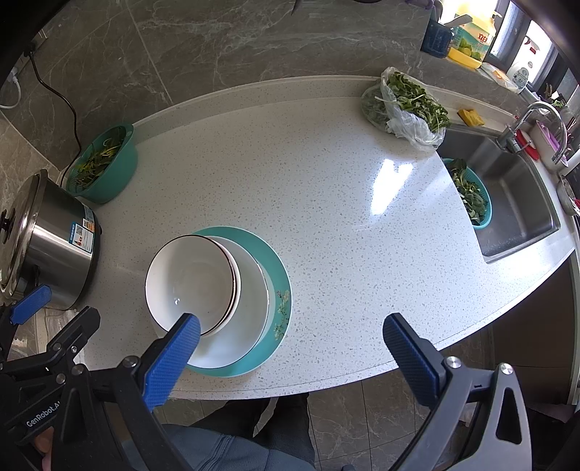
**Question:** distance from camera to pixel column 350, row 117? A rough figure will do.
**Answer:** approximately 42cm

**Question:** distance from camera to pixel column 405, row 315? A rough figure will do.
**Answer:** approximately 30cm

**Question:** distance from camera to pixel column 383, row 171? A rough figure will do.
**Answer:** approximately 38cm

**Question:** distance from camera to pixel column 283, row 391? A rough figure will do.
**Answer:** approximately 26cm

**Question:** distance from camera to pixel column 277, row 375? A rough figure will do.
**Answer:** approximately 27cm

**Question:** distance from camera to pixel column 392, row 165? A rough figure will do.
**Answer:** approximately 38cm

